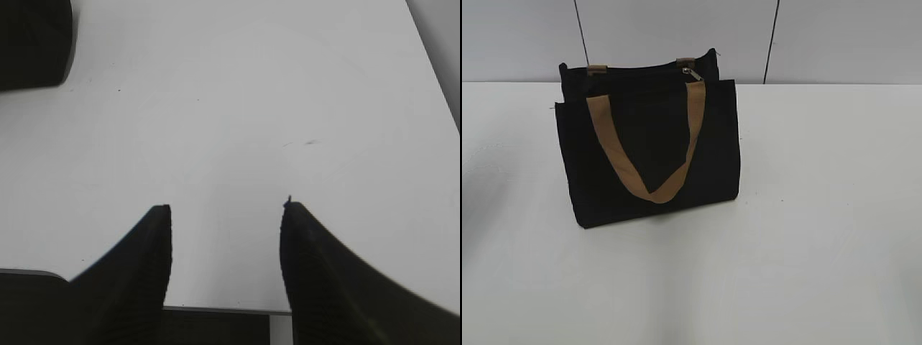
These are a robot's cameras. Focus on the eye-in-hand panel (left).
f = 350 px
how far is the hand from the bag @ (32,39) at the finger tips about 26.9 centimeters
